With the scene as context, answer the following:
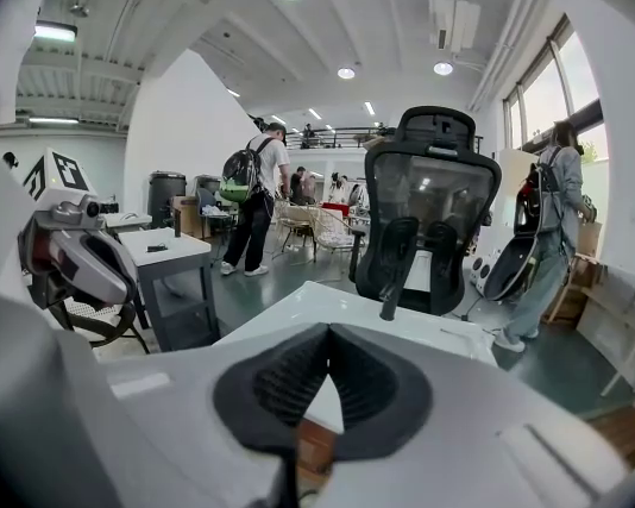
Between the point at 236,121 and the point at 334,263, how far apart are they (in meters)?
3.856

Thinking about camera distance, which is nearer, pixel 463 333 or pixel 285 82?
pixel 463 333

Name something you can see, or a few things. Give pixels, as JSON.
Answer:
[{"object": "faucet", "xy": [390, 303]}]

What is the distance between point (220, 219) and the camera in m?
2.860

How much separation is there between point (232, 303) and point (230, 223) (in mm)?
2208

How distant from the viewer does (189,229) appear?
8.141ft

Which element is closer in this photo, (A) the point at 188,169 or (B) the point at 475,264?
(B) the point at 475,264

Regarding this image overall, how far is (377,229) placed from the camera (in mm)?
693

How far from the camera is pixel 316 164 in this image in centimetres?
594.2

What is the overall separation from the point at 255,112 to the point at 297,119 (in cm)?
171.7

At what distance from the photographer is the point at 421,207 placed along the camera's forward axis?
23.36 inches

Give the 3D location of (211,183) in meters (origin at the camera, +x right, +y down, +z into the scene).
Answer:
(-1.991, -1.251, 2.917)

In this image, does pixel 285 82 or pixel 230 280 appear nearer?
pixel 230 280

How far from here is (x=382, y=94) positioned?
397.0 cm

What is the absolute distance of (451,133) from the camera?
15.67 inches

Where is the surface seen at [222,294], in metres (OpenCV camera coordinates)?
(-0.810, 0.357, 1.456)

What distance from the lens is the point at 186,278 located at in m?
1.142

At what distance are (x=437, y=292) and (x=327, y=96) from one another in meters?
6.503
